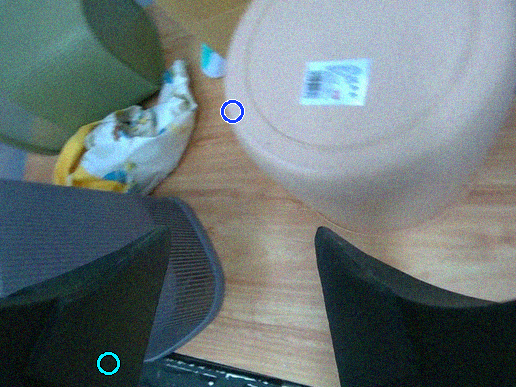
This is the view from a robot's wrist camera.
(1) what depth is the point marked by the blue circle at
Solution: Roughly 24.2 centimeters.
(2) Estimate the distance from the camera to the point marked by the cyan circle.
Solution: The point marked by the cyan circle sits about 8.7 centimeters away.
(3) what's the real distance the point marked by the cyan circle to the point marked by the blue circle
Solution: They're about 19.2 centimeters apart.
